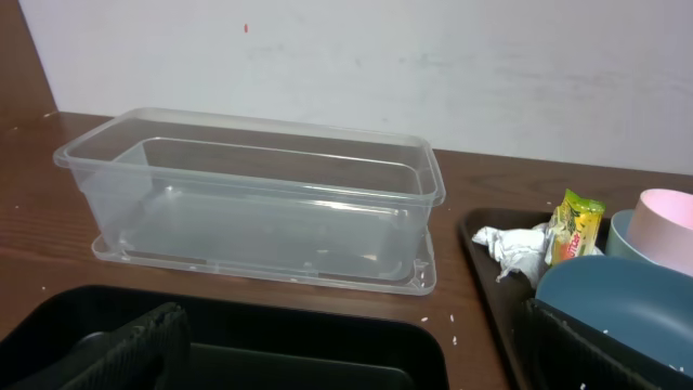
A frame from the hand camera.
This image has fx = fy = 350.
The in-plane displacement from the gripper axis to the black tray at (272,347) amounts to 2.2in left and 5.5in down.
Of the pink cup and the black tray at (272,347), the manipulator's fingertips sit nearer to the black tray.
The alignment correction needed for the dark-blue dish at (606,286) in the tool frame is 9.1in right and 5.4in down.
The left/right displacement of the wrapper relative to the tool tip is 8.9in right.
